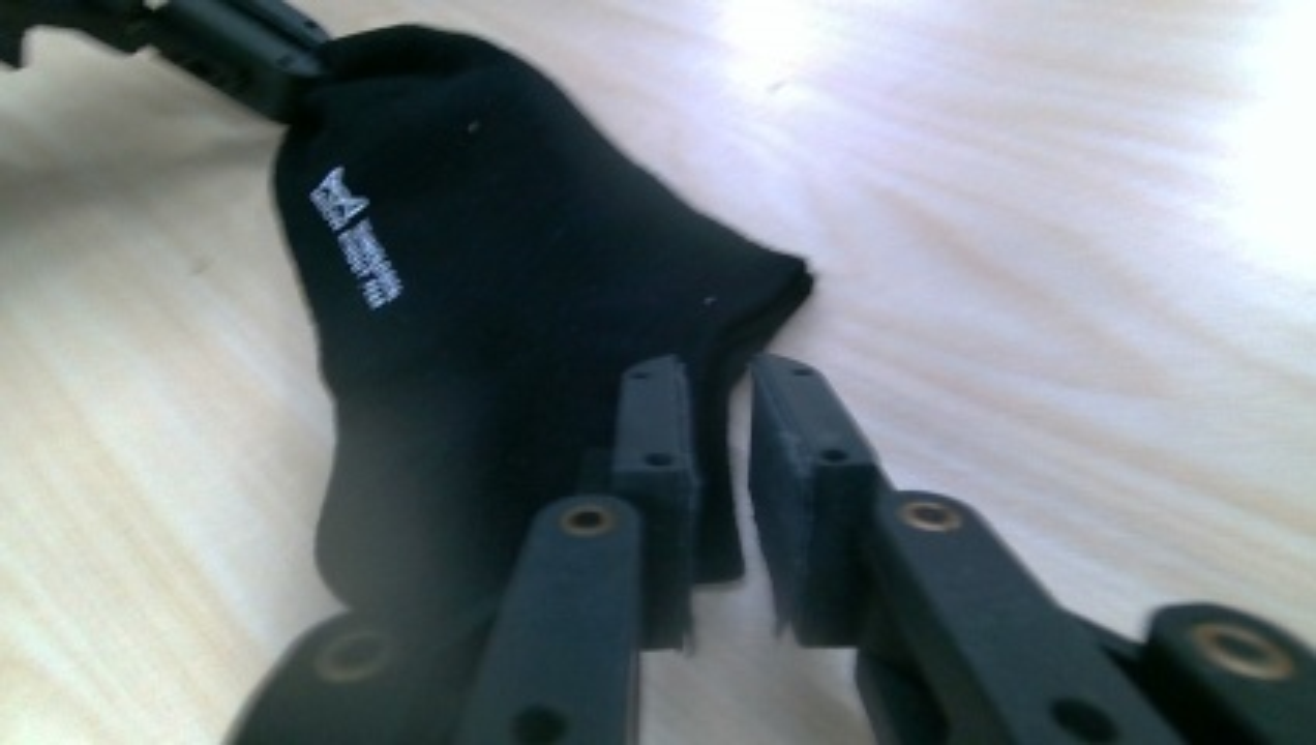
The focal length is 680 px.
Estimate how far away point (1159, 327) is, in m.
0.124
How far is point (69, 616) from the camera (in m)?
0.133
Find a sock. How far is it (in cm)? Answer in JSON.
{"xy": [510, 268], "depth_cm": 14.7}
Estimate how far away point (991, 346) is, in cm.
12.8
